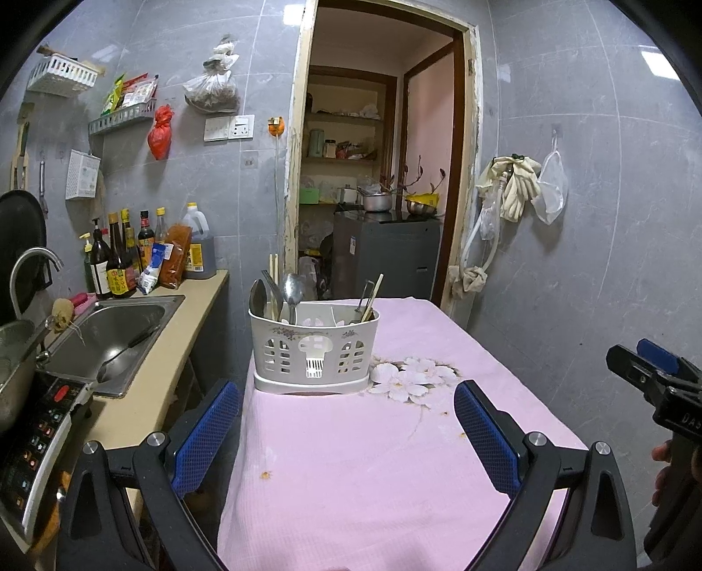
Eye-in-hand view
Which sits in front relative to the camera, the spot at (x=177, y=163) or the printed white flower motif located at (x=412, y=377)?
the printed white flower motif located at (x=412, y=377)
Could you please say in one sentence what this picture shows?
It shows a small kitchen with grey walls, a sink and counter on the left, and a cloth-covered table in the middle, with gripper jaws in the foreground.
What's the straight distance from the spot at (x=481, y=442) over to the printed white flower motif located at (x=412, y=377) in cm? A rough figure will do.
approx. 39 centimetres
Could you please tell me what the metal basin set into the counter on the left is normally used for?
A sink like that is normally used for washing dishes and food.
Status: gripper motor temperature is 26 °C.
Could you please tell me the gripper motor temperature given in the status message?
It is 26 °C.
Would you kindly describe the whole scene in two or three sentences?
This is a compact kitchen seen through a wide-angle camera, with a table under a pink cloth holding a container of utensils. On the left are a metal sink and a counter lined with bottles, while gloves and a plastic bag hang on the right wall. An open doorway at the back leads to an area with shelves and pots, and part of another dark device is held by a hand at the right edge.
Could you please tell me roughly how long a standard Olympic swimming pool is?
A standard Olympic swimming pool is 50 metres long.
